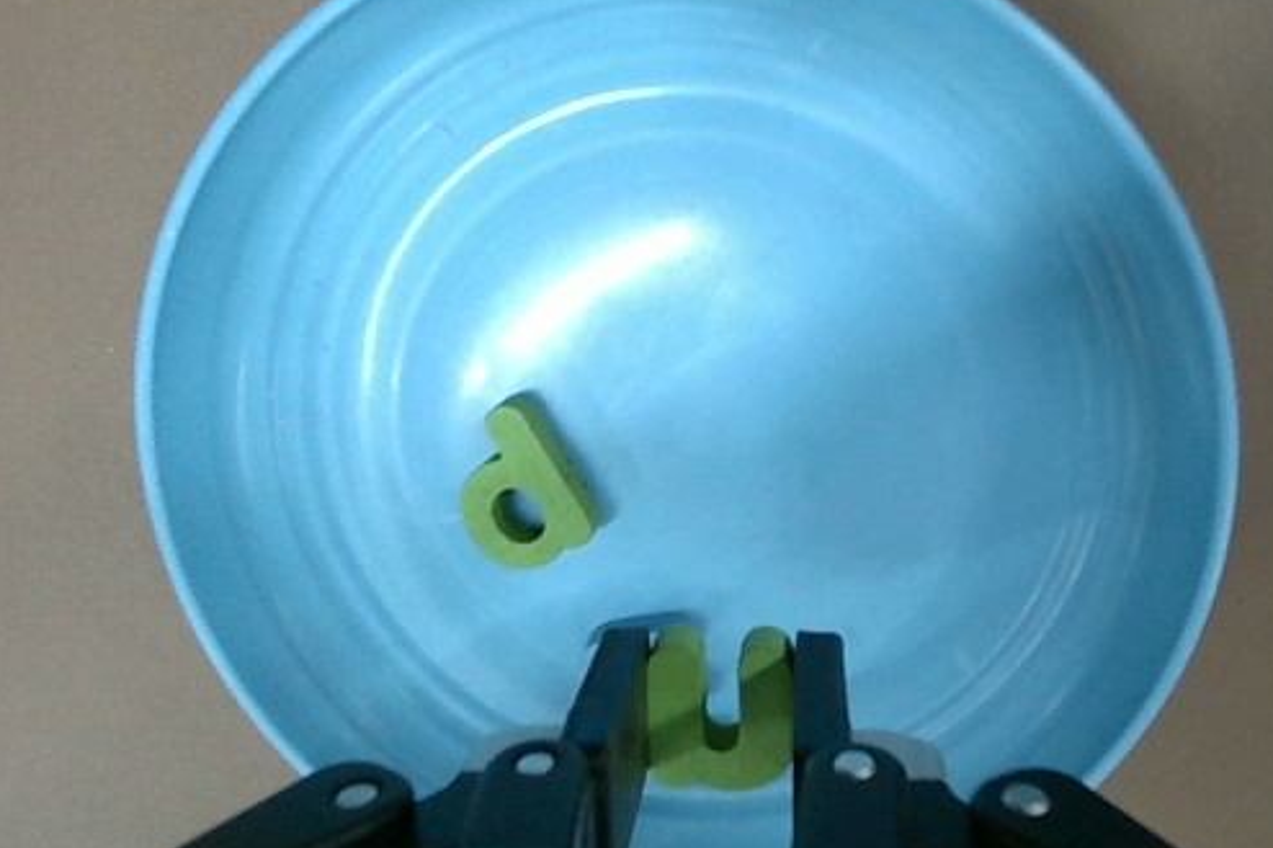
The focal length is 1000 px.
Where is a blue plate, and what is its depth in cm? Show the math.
Pixel: (722, 106)
Edges: (140, 342), (1225, 336)
Size in the image = √((1225 − 140)² + (342 − 336)²) = 1085 px
Physical size ≈ 19.2 cm
Distance from the camera = focal length × physical size / size in the image = 1000 × 19.2 / 1085 = 17.7 cm
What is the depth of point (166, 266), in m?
0.178
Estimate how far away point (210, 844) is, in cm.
10.1
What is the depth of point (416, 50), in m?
0.178
